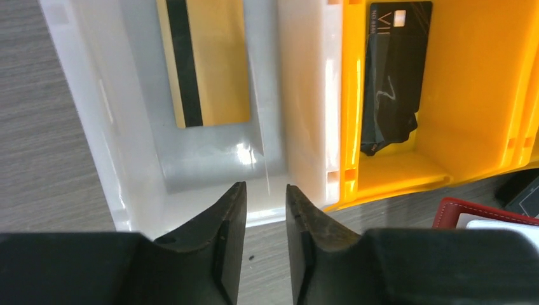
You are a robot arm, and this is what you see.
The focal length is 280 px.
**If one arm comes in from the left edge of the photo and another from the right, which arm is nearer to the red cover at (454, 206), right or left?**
right

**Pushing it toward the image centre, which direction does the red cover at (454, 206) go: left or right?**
left

